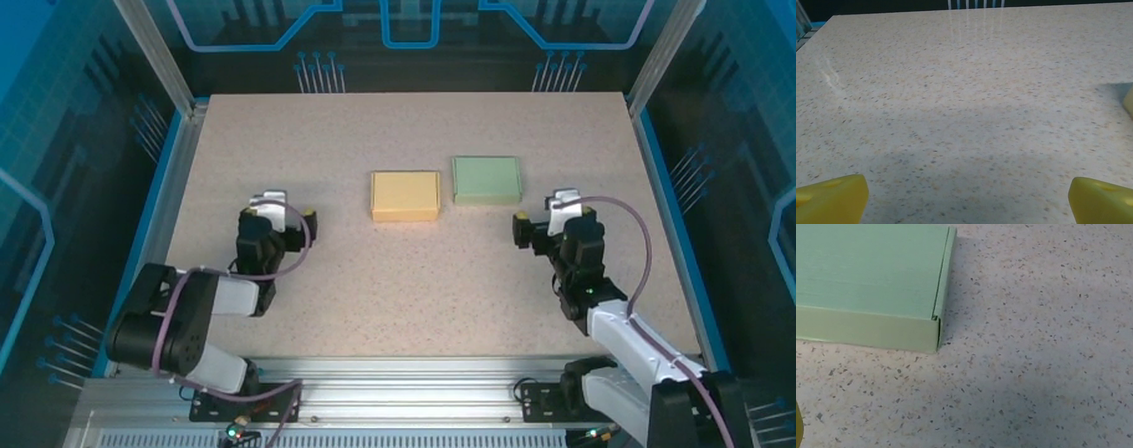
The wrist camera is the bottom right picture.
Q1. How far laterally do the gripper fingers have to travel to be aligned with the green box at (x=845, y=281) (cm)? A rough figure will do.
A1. 9 left

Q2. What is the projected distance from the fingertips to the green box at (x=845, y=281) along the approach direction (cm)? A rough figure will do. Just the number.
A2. 15

